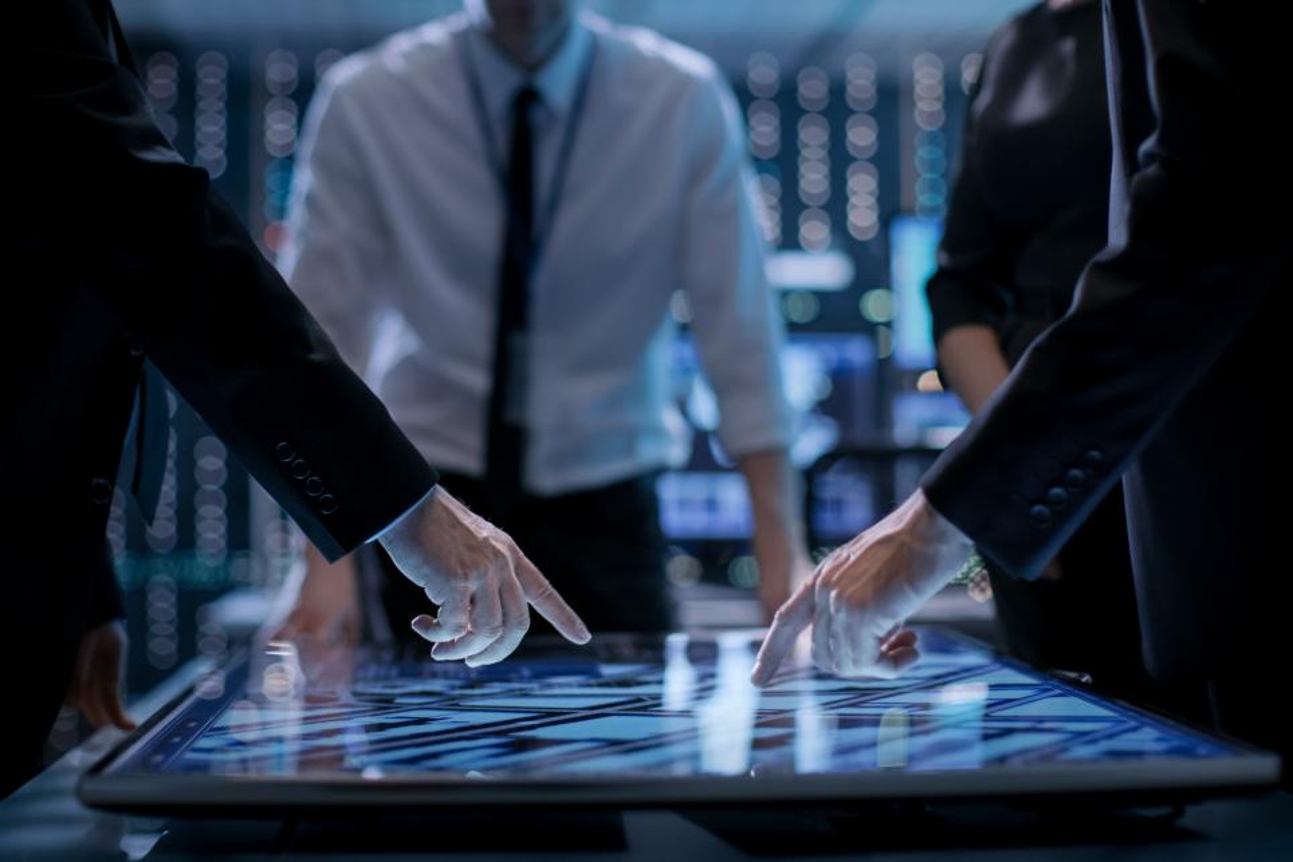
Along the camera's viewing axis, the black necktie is 2.30 m out.
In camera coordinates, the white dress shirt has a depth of 2.35 m.
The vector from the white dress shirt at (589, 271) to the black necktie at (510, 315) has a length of 0.12 m.
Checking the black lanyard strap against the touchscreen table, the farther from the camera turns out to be the black lanyard strap.
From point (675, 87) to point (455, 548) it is 1.03 m.
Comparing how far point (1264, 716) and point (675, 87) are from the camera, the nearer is point (1264, 716).
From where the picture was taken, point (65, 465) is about 1.57 m away.
